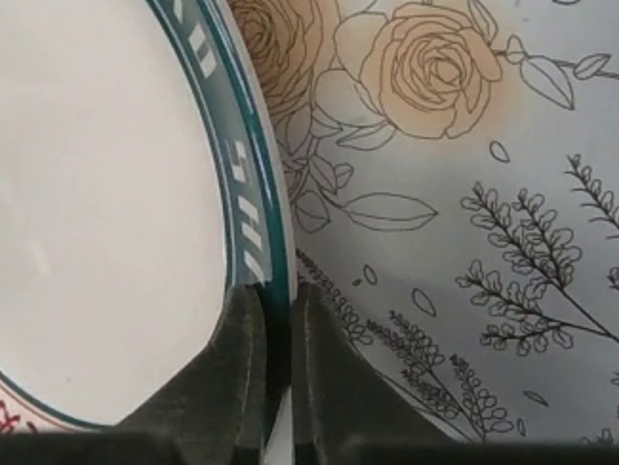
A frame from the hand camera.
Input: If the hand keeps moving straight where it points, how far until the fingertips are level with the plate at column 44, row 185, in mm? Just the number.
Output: 53
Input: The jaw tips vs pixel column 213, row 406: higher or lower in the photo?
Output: higher
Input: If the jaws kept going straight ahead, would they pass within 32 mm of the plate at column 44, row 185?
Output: nope
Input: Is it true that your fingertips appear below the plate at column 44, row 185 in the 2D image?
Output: yep
